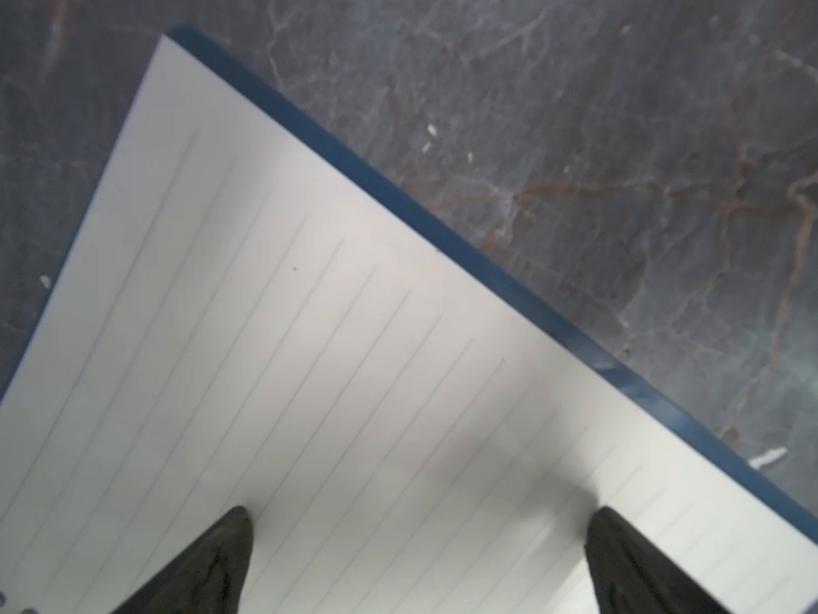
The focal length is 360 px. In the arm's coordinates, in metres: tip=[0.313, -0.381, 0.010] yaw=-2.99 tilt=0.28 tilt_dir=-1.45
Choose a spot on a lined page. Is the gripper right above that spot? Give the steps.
Lined page: at (269, 359)
Spot straight below the gripper: (422, 513)
Gap right in the picture ≈ -0.037 m
Gap up in the picture ≈ 0.041 m
Picture right, in the arm's axes = (cos(yaw), sin(yaw)) = (cos(-2.99), sin(-2.99)) = (-0.989, -0.151)
Picture up, in the arm's axes = (-sin(yaw), cos(yaw)) = (0.151, -0.989)
Move = gap right * picture right + gap up * picture up = -0.037 * (-0.989, -0.151) + 0.041 * (0.151, -0.989) = (0.043, -0.035) m
Goal = tip + move = (0.313, -0.381) + (0.043, -0.035) = (0.356, -0.416) m
Length of the move = sqrt(0.043^2 + (-0.035)^2) = 0.055 m
Lined up (within 0.02 m)? 0.055 >= 0.02, so no
